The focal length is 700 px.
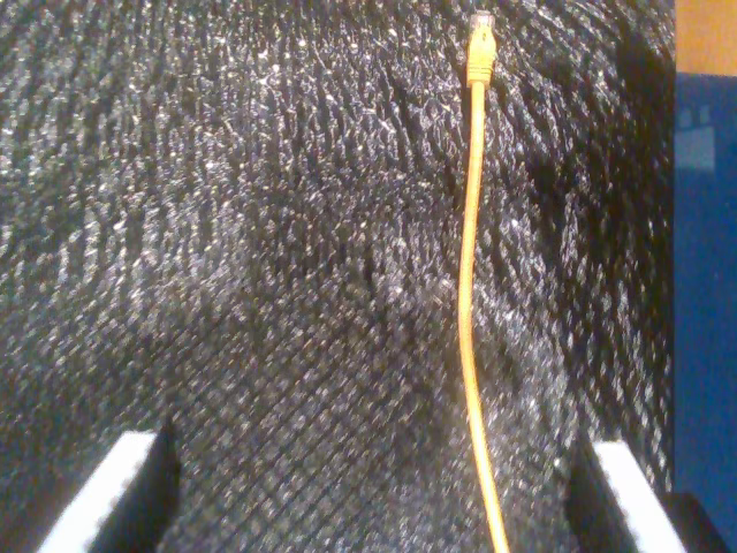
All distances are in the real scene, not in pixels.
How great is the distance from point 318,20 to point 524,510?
25.4 cm

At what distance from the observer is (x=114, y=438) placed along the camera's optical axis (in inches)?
12.45

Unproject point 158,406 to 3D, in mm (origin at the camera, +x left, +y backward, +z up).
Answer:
(99, -320, -60)

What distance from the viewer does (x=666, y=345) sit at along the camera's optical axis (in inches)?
13.76

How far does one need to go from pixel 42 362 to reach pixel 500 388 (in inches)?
8.28

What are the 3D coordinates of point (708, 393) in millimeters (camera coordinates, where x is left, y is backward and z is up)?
(-176, -375, -63)

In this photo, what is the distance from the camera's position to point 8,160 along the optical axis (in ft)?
1.06

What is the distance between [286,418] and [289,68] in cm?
16.6

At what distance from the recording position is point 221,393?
32.3cm

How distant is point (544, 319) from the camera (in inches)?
13.35

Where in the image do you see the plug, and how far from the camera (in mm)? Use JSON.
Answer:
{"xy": [480, 40], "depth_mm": 345}

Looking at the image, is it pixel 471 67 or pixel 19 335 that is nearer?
pixel 19 335

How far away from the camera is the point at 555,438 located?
33.6 cm

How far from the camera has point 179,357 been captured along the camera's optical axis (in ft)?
1.06

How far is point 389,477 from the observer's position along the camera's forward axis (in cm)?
32.7

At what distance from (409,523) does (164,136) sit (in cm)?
21.3
